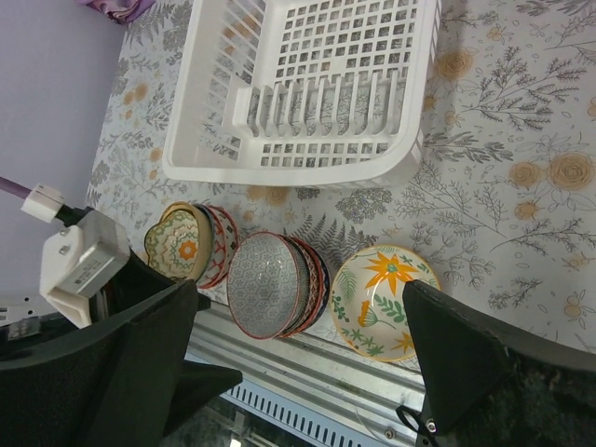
How much lateral travel brings the tool tip in line with the flowered bowl seen at (367, 289)?
A. 81 mm to the right
B. 81 mm to the left
A.
Right or left: which way to slide the gripper toward the floral cloth seen at (497, 209)?
A. right
B. left
A.
How far in the gripper's pointing direction does the flowered bowl seen at (367, 289) lie beyond the fingertips?
A. 147 mm
B. 711 mm
C. 323 mm
A.
Looking down the gripper's axis, how far ahead of the tips is the floral cloth seen at (497, 209)?
A. 109 mm
B. 191 mm
C. 335 mm
D. 62 mm
B.
